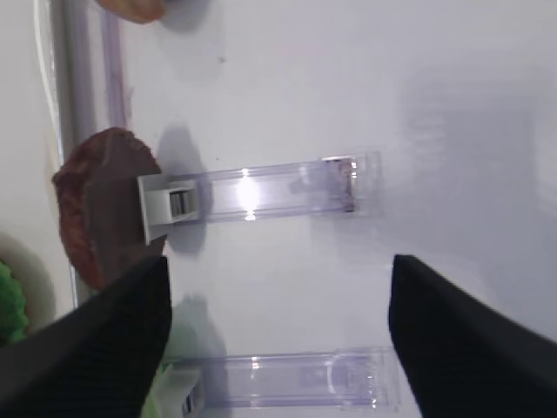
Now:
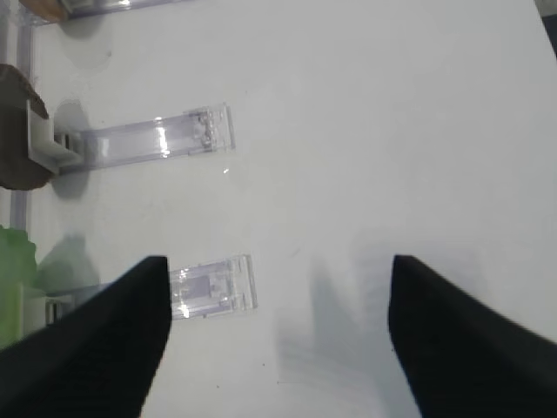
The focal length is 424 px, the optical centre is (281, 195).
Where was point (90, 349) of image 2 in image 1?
on the gripper
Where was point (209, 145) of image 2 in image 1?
[350, 205]
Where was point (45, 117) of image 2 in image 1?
[156, 172]
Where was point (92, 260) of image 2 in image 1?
[217, 329]
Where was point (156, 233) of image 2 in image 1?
[285, 308]
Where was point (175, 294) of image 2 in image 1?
[308, 377]
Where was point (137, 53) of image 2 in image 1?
[258, 61]
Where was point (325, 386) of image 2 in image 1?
out of view
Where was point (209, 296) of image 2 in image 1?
[346, 386]
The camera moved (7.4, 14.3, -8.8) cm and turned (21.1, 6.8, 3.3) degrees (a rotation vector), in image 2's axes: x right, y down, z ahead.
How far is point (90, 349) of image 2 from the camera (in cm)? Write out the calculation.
Same point in image 1: it moves with the camera, so can't triangulate
Estimated depth ≈ 7.4 cm
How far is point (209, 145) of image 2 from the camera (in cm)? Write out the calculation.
Same point in image 1: (350, 205)
Lens distortion: small
Without the rotation = (350, 205) rotated by (-21.1, -6.8, -3.3) degrees = (307, 366)
Parallax in y = 366 - 145 = 221 px
Pixels from centre = 366 - 195 = 171 px
Depth = (focal length × move down - pixels from centre × move ahead) / parallax = (424 × 14.3 - 171 × (-8.8)) / 221 = (6063.2 - (-1504.8)) / 221 = 7568 / 221 = 34.2 cm
